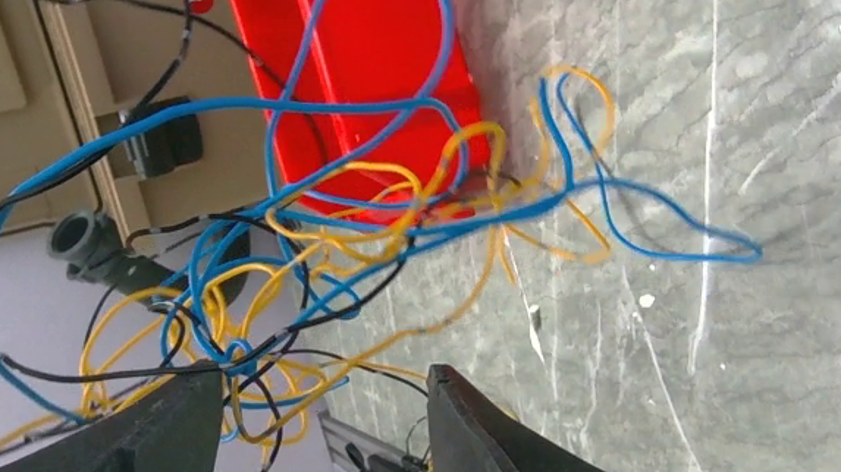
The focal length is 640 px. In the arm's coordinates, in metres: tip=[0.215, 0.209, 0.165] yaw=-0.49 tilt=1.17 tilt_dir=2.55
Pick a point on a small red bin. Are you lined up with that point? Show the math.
Small red bin: at (376, 31)
Spot straight below the gripper: (790, 214)
Error right in the picture ≈ -0.180 m
Error up in the picture ≈ -0.003 m
Picture right, in the arm's axes = (cos(yaw), sin(yaw)) = (cos(-0.49), sin(-0.49)) = (0.882, -0.471)
Picture up, in the arm's axes = (-sin(yaw), cos(yaw)) = (0.471, 0.882)
Move = error right · picture right + error up · picture up = -0.180 · (0.882, -0.471) + (-0.003) · (0.471, 0.882) = (-0.160, 0.082) m
Goal = tip + move = (0.215, 0.209) + (-0.160, 0.082) = (0.055, 0.291) m
Length of the move = √((-0.160)² + 0.082²) = 0.180 m
Lined up (within 0.02 m)? 0.180 ≥ 0.02, so no
